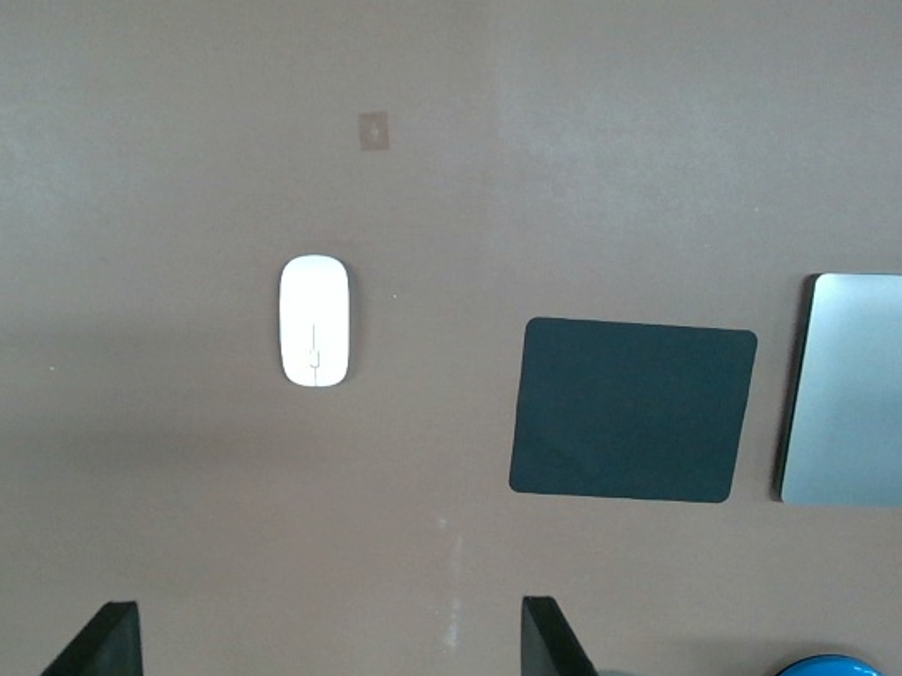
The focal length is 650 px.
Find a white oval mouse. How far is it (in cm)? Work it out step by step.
Location: (315, 300)
Endpoints: (314, 255), (314, 385)
Size in the image = 385 − 255 = 130 px
True size ≈ 11.2 cm
Depth = focal length × true size / size in the image = 650 × 11.2 / 130 = 56.0 cm
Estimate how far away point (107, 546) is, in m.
0.611
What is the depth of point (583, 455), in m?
0.593
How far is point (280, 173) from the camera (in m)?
0.535
